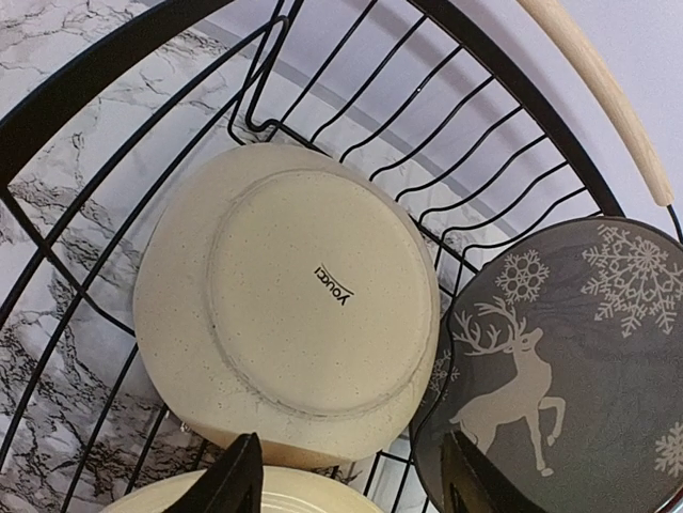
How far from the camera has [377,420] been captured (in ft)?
0.599

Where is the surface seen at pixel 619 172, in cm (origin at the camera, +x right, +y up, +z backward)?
(28.9, 9.8, -30.1)

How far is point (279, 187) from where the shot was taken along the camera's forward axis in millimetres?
189

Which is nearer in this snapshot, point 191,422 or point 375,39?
point 191,422

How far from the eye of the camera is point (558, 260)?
22.1 centimetres

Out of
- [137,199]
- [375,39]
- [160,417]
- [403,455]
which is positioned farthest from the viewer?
[375,39]

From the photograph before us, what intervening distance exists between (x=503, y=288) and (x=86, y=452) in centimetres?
29.1

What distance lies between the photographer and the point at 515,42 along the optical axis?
234 mm

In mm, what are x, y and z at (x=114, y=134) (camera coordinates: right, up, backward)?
(-154, 86, -194)

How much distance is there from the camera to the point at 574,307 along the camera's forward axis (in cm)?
19.6

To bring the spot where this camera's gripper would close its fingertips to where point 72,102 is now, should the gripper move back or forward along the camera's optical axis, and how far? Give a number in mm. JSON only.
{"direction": "back", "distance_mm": 36}

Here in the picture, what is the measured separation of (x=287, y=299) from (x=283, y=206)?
50mm

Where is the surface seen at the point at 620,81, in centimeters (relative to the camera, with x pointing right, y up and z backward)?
(23.8, 15.9, -22.5)

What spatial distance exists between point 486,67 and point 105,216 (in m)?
0.239

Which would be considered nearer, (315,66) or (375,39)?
(375,39)

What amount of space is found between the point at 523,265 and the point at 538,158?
0.149 m

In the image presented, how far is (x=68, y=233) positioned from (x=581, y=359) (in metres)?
0.307

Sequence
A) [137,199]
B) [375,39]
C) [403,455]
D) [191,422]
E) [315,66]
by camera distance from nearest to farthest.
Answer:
[191,422]
[137,199]
[403,455]
[375,39]
[315,66]

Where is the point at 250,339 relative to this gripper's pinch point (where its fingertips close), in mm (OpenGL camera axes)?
(-45, 19, -64)

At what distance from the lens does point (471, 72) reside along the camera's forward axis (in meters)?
0.268

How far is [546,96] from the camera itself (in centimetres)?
26.5

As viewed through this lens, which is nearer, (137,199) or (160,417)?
(160,417)

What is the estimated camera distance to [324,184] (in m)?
0.205

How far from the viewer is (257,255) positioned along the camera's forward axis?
17.1 centimetres

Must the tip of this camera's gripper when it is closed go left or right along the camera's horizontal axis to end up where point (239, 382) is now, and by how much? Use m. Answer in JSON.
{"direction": "left", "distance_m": 0.049}

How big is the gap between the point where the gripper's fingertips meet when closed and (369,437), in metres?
0.097

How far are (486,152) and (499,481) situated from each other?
0.338 m
